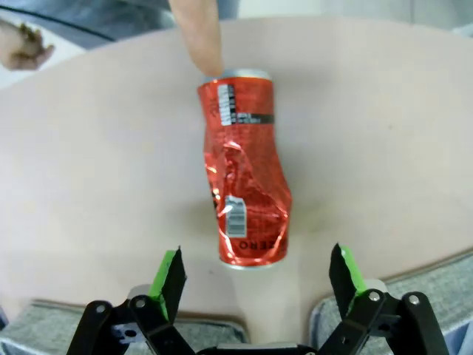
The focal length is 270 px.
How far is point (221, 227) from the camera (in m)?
0.175
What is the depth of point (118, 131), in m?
0.206
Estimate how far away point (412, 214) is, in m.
0.209
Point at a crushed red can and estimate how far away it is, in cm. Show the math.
Location: (250, 191)
Edges: (230, 71), (261, 265)
Span in pixels = √((261 − 230)² + (265 − 71)²) = 196 px
Actual span ≈ 12.2 cm
Depth = focal length × actual span ÷ span in pixels = 270 × 12.2 ÷ 196 = 16.8 cm
